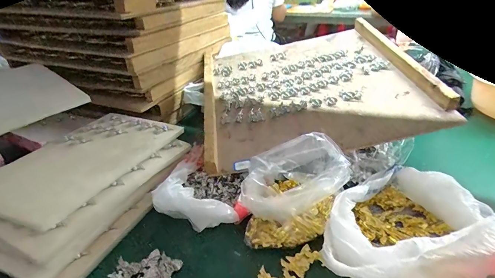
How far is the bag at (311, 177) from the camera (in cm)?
37.5
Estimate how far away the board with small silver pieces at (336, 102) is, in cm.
57.4
